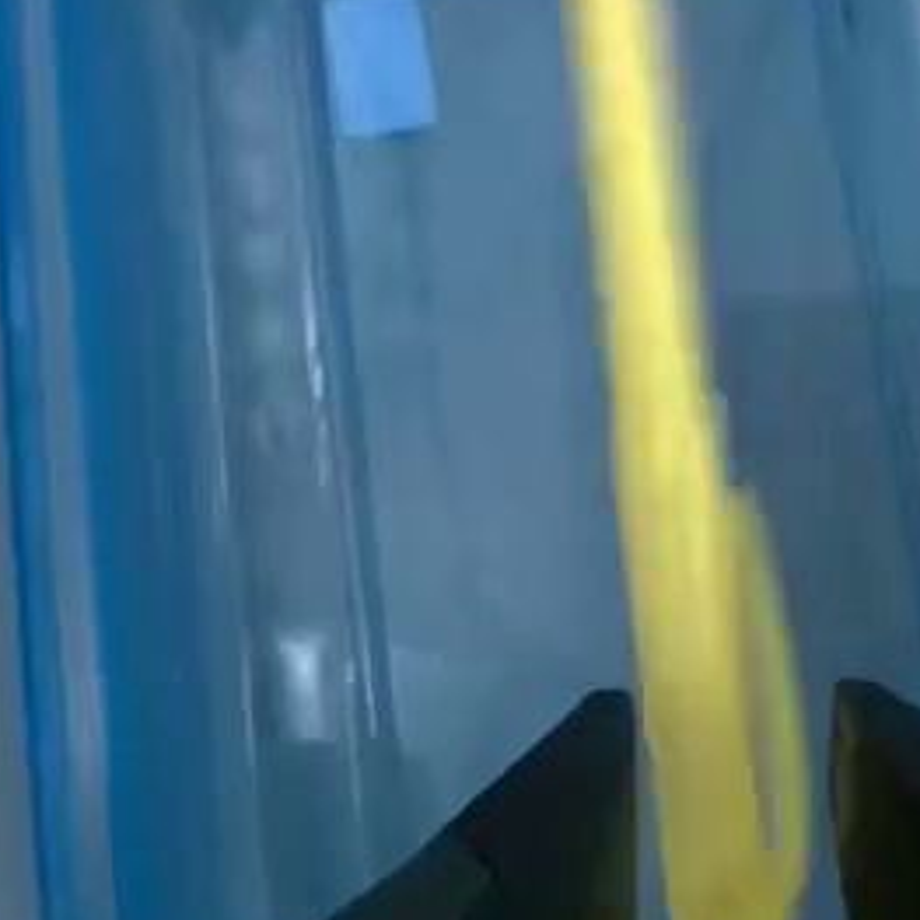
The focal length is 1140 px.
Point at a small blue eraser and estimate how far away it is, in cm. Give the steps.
Location: (372, 15)
Edge pixels: (330, 68), (426, 52)
Apparent span = sqrt((426 - 330)**2 + (68 - 52)**2) = 97 px
Actual span ~ 1.6 cm
Depth = focal length * actual span / apparent span = 1140 * 1.6 / 97 = 18.8 cm
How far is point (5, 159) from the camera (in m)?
0.176
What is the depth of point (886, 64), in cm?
19.0
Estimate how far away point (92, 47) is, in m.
0.171
